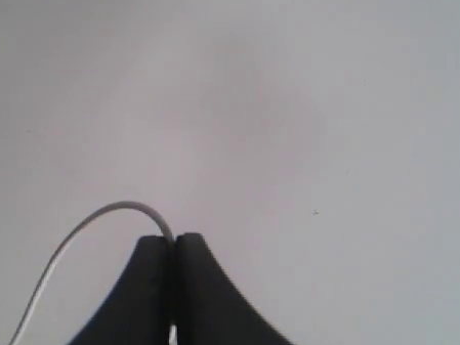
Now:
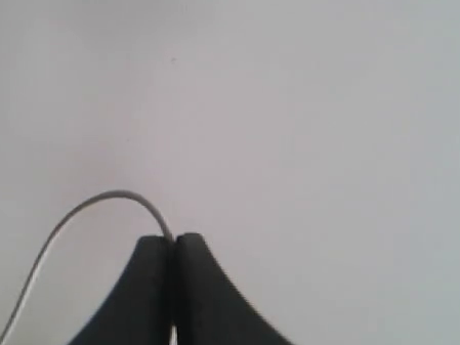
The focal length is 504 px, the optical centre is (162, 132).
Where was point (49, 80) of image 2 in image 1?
[176, 190]
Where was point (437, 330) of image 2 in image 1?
out of view
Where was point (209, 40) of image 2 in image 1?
[363, 212]
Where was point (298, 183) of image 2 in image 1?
out of view
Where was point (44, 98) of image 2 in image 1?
[164, 206]
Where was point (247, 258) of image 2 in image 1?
out of view
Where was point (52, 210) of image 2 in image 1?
hidden
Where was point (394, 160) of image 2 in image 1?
out of view
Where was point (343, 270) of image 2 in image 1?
out of view
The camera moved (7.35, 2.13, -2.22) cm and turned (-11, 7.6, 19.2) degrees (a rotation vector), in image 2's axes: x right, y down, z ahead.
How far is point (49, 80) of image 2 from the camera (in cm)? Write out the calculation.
In image 1: (176, 190)
Lens distortion: small
Without the rotation = (176, 190) rotated by (11, -7.6, -19.2) degrees = (112, 98)
Parallax in x = 112 - 49 = 63 px
Pixels from centre = 112 - 162 = -50 px
Depth = (focal length × move right - pixels from centre × move ahead) / parallax = (504 × 7.35 - (-50) × (-2.22)) / 63 = (3704.4 - 111) / 63 = 3593.4 / 63 = 57.0 cm
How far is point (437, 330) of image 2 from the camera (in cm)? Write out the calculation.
In image 1: out of view, so can't triangulate
Depth by eye ≈ 58.6 cm
